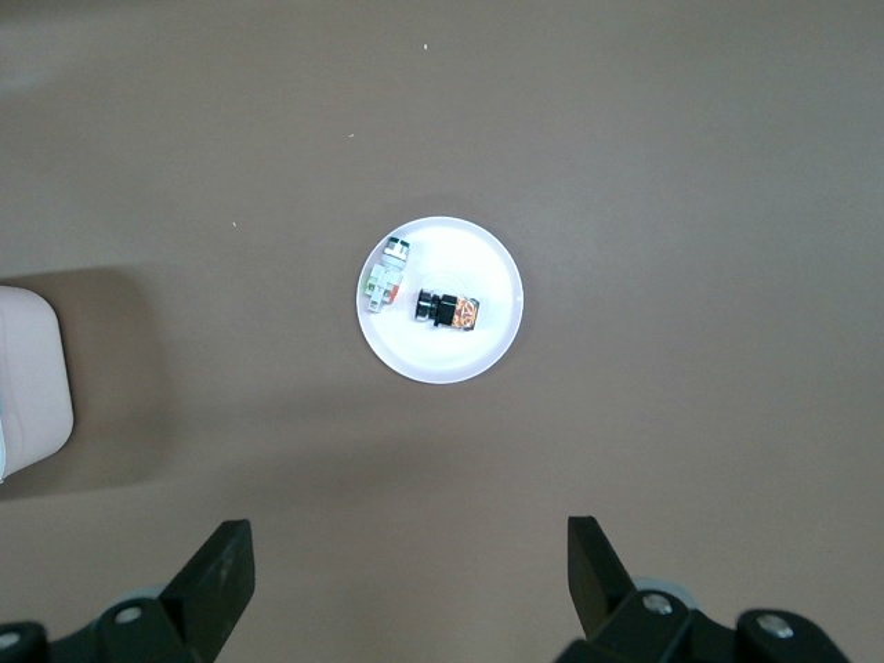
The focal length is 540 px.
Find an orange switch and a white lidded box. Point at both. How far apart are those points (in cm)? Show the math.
Orange switch: pixel (449, 311), depth ≈ 58.6 cm
White lidded box: pixel (28, 373), depth ≈ 54.8 cm
Gap in the image plane ≈ 44.2 cm
Depth gap = 58.6 - 54.8 = 3.8 cm
Distance = sqrt(gap in the image plane^2 + depth gap^2) = sqrt(44.2^2 + 3.8^2) = 44.4 cm
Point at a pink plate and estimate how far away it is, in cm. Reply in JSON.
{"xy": [482, 249], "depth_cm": 60.5}
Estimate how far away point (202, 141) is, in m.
0.606
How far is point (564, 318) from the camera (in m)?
0.610
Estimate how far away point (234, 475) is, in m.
0.624
